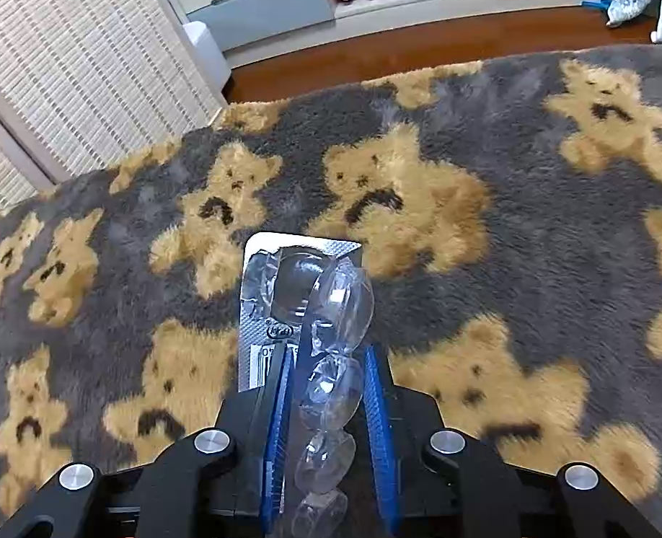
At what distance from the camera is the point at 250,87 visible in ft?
4.338

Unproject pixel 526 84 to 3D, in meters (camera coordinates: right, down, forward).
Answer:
(0.147, -0.136, 0.287)

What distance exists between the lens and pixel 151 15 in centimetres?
79.7

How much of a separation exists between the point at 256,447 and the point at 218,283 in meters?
0.206

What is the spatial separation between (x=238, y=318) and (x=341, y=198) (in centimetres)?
9.9

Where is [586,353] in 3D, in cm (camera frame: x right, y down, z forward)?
(11.6, 3.9, 17.5)

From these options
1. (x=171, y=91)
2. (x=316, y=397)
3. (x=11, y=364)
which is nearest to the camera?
(x=316, y=397)

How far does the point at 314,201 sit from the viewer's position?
287mm

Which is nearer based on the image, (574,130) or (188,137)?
(574,130)

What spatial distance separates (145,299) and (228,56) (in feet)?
4.364

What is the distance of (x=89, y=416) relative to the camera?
246 millimetres

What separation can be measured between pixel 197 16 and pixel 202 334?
4.466 feet

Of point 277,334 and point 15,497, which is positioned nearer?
point 277,334

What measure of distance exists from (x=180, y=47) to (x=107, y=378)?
889mm

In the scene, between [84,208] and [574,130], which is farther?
[84,208]

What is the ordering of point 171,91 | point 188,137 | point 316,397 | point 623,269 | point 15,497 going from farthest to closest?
point 171,91, point 188,137, point 15,497, point 623,269, point 316,397

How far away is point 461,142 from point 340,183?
0.085 meters

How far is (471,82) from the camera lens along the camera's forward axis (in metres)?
0.309

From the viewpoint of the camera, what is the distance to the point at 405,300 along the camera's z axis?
22.4cm

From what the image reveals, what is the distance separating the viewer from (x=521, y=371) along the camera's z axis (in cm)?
18.2

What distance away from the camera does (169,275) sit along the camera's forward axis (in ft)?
0.964

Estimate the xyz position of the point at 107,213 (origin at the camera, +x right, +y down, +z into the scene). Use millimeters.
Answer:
(-209, -51, 375)

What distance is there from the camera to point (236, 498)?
0.218ft
